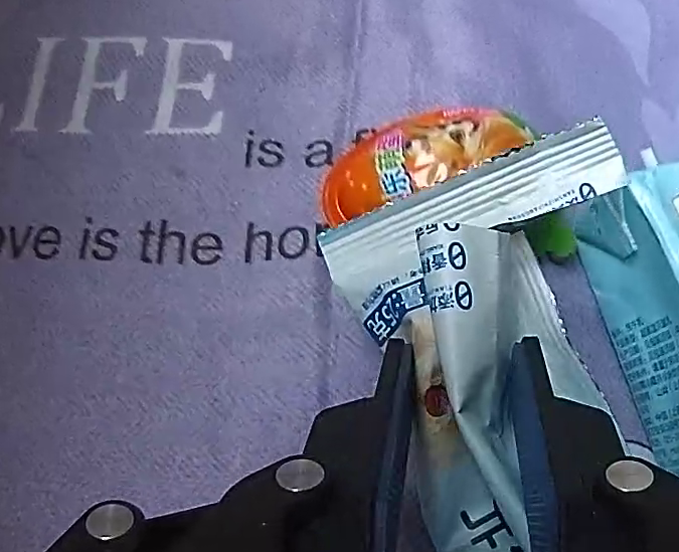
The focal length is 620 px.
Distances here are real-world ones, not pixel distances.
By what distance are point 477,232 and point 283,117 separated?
0.324 feet

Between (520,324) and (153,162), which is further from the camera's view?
(153,162)

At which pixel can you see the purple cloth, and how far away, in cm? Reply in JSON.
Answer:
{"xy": [72, 407], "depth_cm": 15.1}

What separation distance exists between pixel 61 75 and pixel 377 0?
0.118 m

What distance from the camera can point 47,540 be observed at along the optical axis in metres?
0.136

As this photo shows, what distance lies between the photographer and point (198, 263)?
16.9 centimetres

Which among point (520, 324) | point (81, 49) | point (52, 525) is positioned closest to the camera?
point (520, 324)

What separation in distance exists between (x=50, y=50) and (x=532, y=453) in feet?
0.640

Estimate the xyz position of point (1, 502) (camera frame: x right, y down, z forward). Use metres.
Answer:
(-0.091, 0.060, 0.138)

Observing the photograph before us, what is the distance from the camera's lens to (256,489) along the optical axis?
8.2 cm

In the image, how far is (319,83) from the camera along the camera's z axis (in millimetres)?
196

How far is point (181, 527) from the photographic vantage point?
8.2 cm

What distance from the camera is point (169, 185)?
177mm

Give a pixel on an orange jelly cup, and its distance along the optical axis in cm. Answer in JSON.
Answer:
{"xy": [414, 156], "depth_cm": 15.7}

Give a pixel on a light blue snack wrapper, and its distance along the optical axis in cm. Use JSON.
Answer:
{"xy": [475, 256], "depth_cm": 11.0}

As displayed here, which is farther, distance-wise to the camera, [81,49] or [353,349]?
[81,49]

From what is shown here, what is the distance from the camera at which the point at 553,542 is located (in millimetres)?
72

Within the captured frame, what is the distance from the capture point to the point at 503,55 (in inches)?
8.16

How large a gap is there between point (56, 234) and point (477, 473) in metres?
0.131

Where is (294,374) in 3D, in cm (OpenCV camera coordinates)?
(-1.2, 2.6, 16.0)
